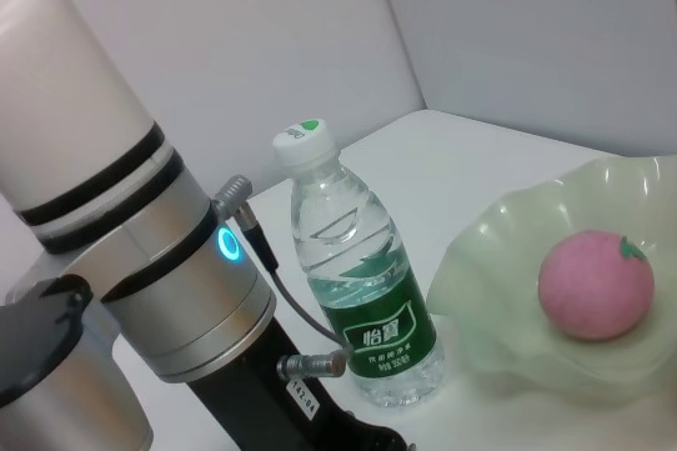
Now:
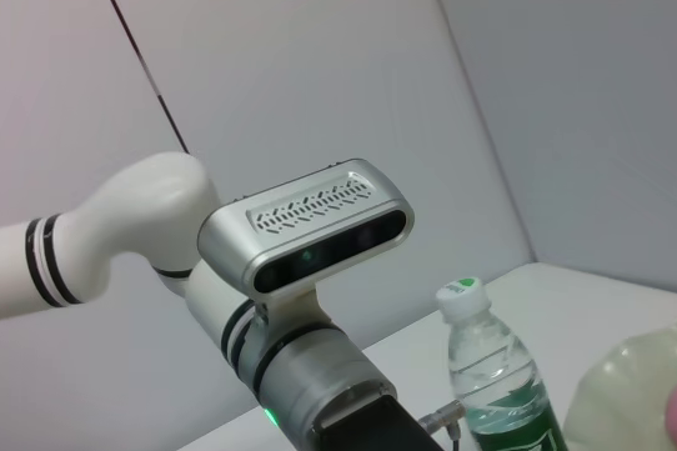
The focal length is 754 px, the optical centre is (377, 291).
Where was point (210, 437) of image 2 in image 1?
hidden
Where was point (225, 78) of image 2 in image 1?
out of view
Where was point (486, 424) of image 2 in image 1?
[338, 298]
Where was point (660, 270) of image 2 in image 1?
[551, 117]
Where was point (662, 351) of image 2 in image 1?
[543, 209]
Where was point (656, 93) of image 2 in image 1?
out of view
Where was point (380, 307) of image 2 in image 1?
[249, 160]
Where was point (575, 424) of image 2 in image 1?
[439, 294]
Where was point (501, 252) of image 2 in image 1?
[386, 98]
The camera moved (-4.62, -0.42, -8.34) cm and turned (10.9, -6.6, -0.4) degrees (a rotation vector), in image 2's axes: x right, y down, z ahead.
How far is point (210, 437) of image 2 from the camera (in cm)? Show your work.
Match in image 1: hidden, so can't triangulate
Estimated depth ≈ 88.2 cm
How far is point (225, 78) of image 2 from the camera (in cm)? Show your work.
Match in image 1: out of view, so can't triangulate
Estimated depth ≈ 84.7 cm
